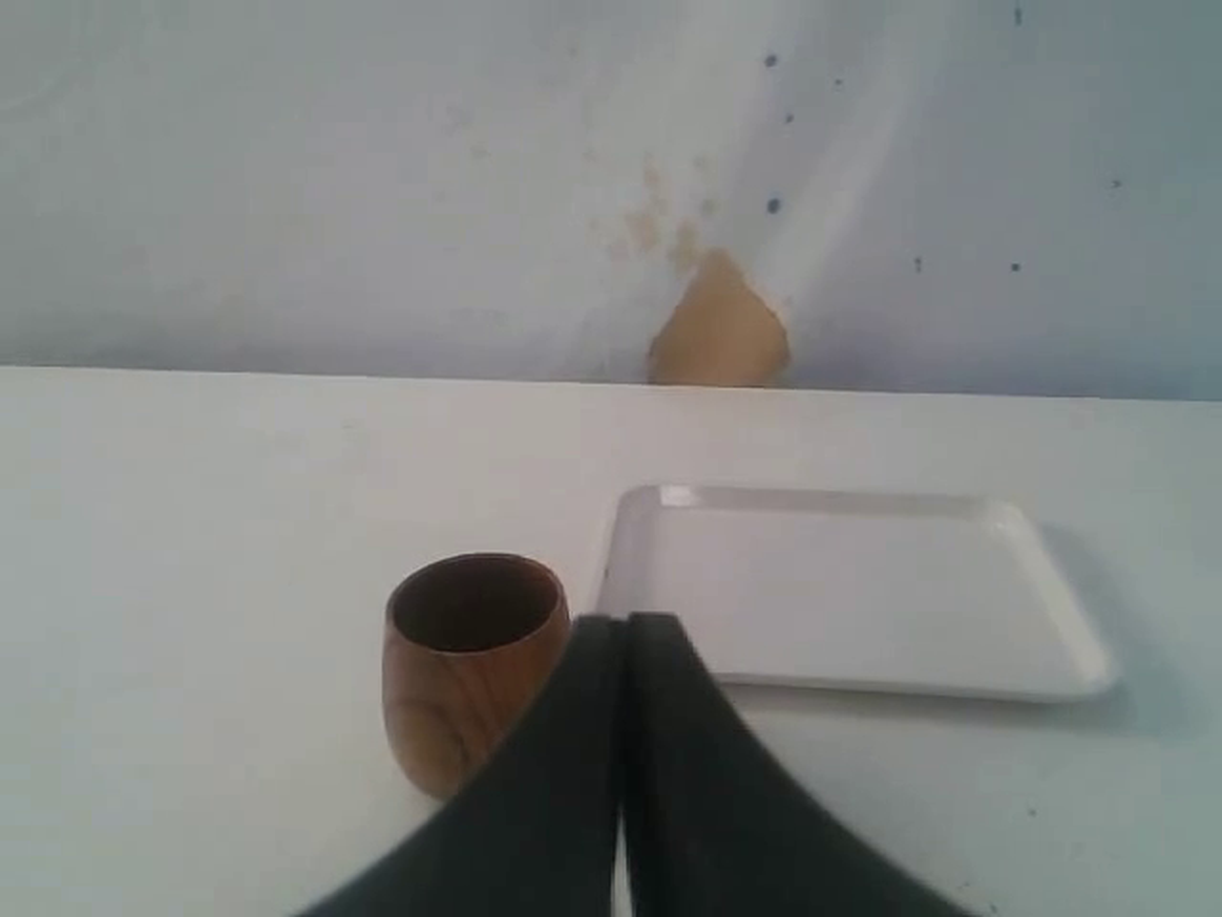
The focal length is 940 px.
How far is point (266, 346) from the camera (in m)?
0.80
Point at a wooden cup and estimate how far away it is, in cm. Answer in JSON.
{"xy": [474, 660], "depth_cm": 31.7}
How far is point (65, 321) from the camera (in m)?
0.81
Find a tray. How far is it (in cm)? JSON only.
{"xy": [860, 593], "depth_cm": 48.2}
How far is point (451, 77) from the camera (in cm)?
69.2
